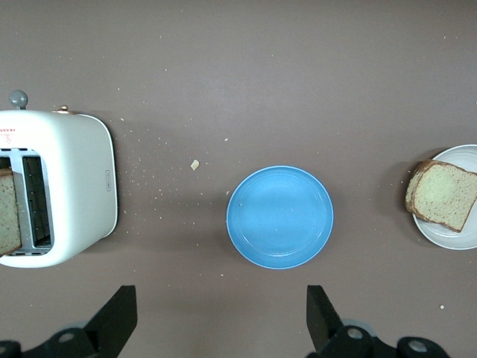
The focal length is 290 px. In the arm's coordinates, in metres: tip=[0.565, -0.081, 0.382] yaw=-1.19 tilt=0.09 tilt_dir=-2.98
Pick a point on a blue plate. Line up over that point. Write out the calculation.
Blue plate: at (280, 208)
Going straight down, the gripper lands at: (239, 178)
Gap right in the picture ~ 0.077 m
Gap up in the picture ~ -0.058 m
Picture right, in the arm's axes = (cos(yaw), sin(yaw)) = (cos(-1.19), sin(-1.19)) = (0.372, -0.928)
Picture up, in the arm's axes = (-sin(yaw), cos(yaw)) = (0.928, 0.372)
Move = gap right * picture right + gap up * picture up = 0.077 * (0.372, -0.928) + (-0.058) * (0.928, 0.372) = (-0.025, -0.093) m
Target = tip + move = (0.565, -0.081) + (-0.025, -0.093) = (0.540, -0.174) m
Length of the move = sqrt((-0.025)**2 + (-0.093)**2) = 0.096 m
Lined up before moving (within 0.02 m)? 0.096 >= 0.02, so no
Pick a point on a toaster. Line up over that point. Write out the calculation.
Toaster: at (58, 153)
Going straight down, the gripper lands at: (239, 178)
Gap right in the picture ~ -0.239 m
Gap up in the picture ~ 0.065 m
Picture right, in the arm's axes = (cos(yaw), sin(yaw)) = (cos(-1.19), sin(-1.19)) = (0.372, -0.928)
Picture up, in the arm's axes = (-sin(yaw), cos(yaw)) = (0.928, 0.372)
Move = gap right * picture right + gap up * picture up = -0.239 * (0.372, -0.928) + 0.065 * (0.928, 0.372) = (-0.029, 0.246) m
Target = tip + move = (0.565, -0.081) + (-0.029, 0.246) = (0.536, 0.165) m
Length of the move = sqrt((-0.029)**2 + 0.246**2) = 0.248 m
Lined up before moving (within 0.02 m)? 0.248 >= 0.02, so no
